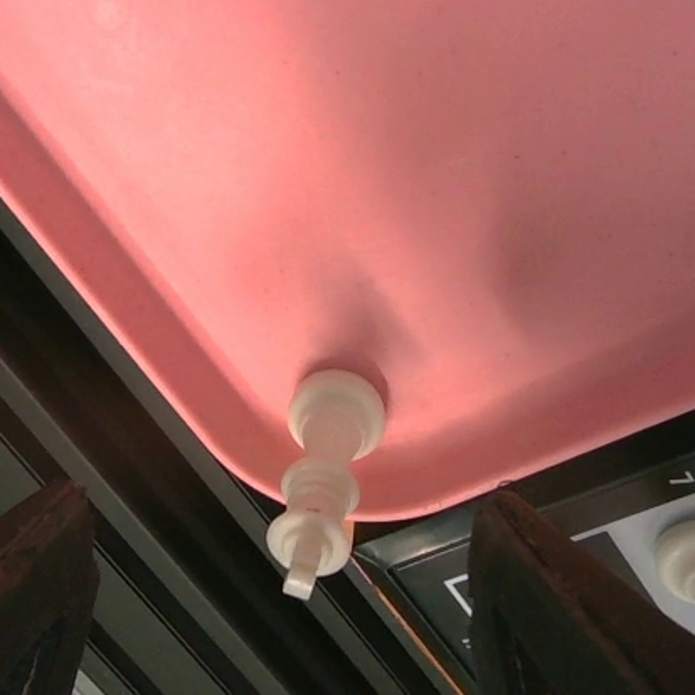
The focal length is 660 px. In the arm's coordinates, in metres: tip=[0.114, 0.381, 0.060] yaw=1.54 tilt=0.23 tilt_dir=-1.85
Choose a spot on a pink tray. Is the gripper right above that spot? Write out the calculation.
Pink tray: pixel (472, 147)
Spot straight below the gripper: (307, 464)
Gap right in the picture: about 0.022 m
Gap up in the picture: about 0.048 m
Picture right, in the arm's axes = (cos(yaw), sin(yaw)) = (cos(1.54), sin(1.54)) = (0.031, 1.000)
Picture up, in the arm's axes = (-sin(yaw), cos(yaw)) = (-1.000, 0.031)
Move = gap right * picture right + gap up * picture up = 0.022 * (0.031, 1.000) + 0.048 * (-1.000, 0.031) = (-0.047, 0.023) m
Target = tip + move = (0.114, 0.381) + (-0.047, 0.023) = (0.067, 0.404) m
Distance to move = sqrt((-0.047)^2 + 0.023^2) = 0.052 m
Lined up (within 0.02 m)? 0.052 >= 0.02, so no
